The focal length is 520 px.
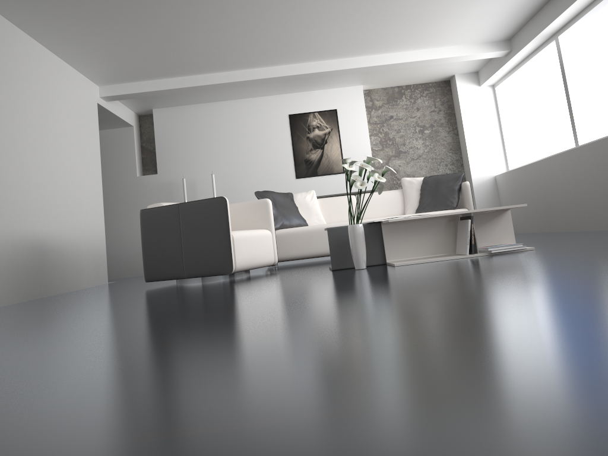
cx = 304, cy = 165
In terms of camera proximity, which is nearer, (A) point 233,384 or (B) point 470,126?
(A) point 233,384

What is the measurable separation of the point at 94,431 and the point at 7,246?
4.13 metres

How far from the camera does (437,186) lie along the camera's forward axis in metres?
5.79

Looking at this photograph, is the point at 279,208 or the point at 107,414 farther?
the point at 279,208

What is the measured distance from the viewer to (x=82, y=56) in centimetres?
572

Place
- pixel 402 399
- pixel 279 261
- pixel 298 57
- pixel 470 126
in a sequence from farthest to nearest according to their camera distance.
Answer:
pixel 470 126
pixel 298 57
pixel 279 261
pixel 402 399

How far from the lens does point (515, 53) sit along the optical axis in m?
6.70

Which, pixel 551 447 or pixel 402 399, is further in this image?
pixel 402 399

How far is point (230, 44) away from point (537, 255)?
13.2ft

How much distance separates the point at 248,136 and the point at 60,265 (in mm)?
3523

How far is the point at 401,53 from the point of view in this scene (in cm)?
678

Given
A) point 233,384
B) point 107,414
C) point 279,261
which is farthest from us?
point 279,261

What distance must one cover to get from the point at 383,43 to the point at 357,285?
4.45 meters

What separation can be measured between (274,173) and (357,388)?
23.3ft

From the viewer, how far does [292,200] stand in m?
5.85

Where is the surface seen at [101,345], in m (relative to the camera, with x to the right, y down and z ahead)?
(-0.61, 0.55, 1.58)

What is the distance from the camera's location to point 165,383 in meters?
1.02

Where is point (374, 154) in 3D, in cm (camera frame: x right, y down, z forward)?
(112, -18, 822)

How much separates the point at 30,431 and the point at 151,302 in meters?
2.18

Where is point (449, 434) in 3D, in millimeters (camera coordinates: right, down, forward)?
(171, 316, 614)

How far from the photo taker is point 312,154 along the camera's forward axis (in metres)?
7.94

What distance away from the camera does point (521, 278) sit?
6.66 ft

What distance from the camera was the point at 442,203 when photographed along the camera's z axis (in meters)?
5.60
